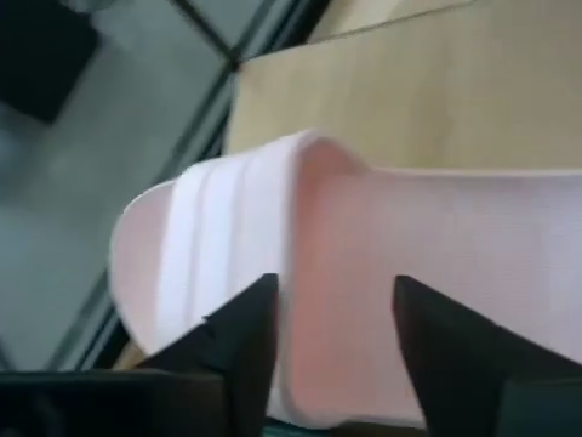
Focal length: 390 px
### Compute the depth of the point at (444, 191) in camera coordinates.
0.132m

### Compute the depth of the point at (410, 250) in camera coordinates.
0.135m

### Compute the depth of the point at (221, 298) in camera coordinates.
0.129m

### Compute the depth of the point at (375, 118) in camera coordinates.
0.190m

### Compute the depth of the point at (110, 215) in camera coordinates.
1.772m

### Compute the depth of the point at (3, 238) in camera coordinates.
2.121m

